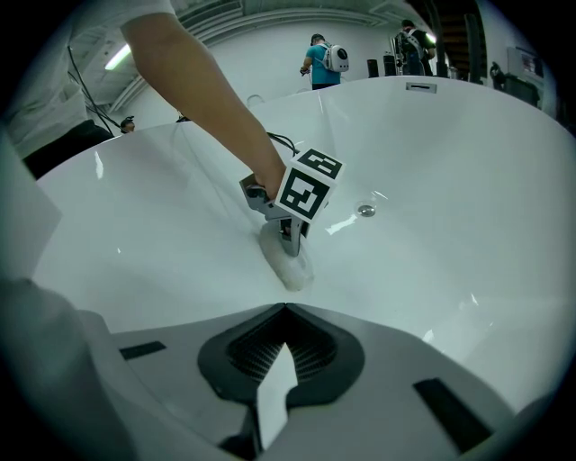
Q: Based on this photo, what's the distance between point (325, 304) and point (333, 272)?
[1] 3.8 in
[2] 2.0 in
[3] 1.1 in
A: 1
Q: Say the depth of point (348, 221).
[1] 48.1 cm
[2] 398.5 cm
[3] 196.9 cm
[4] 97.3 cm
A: 1
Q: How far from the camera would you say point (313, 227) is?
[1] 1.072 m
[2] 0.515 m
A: 2
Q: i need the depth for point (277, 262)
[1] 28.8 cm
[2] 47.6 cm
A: 1
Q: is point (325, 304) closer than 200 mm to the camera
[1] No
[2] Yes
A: 1
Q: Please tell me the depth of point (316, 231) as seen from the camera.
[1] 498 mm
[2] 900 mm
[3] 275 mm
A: 1
